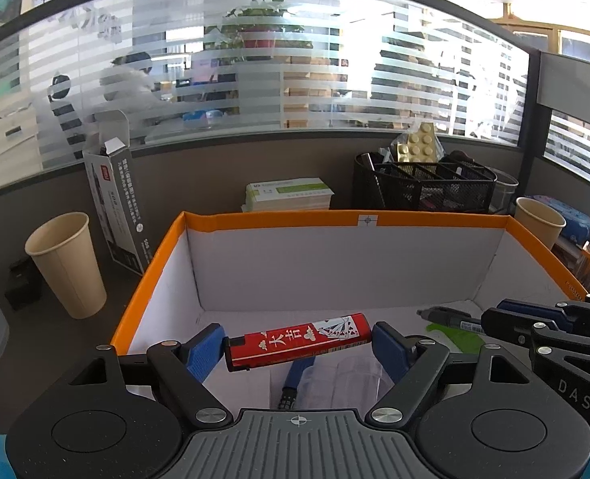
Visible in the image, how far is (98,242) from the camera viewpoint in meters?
0.330

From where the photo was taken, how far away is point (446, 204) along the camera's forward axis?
0.326m

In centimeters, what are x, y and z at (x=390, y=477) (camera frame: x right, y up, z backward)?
(1.6, -4.0, -3.6)

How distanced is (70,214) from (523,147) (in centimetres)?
73.5

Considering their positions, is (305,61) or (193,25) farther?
(305,61)

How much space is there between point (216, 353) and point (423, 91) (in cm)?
41.3

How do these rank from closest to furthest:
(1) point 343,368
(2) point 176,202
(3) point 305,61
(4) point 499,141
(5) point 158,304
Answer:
(5) point 158,304
(1) point 343,368
(3) point 305,61
(2) point 176,202
(4) point 499,141

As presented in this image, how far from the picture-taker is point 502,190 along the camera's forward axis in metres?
0.380

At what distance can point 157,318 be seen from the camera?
6.40 inches

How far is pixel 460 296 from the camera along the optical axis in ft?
0.884

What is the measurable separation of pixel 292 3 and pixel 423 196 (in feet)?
0.888

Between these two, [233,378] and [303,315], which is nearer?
[233,378]

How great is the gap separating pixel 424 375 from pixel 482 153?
1.627 ft

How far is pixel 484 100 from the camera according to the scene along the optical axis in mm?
387

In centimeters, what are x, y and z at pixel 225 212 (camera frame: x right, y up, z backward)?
(-8.6, 3.5, -36.8)

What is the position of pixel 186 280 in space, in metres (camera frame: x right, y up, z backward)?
(-0.086, -0.031, -0.223)

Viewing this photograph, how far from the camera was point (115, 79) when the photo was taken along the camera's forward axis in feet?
0.836

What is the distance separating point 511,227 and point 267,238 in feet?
0.704

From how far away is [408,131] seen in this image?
14.79 inches

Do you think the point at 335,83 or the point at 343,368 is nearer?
the point at 343,368

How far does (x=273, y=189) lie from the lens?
345mm

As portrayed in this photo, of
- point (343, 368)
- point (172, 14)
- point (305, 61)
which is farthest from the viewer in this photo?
point (305, 61)

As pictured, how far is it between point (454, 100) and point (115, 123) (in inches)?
17.71
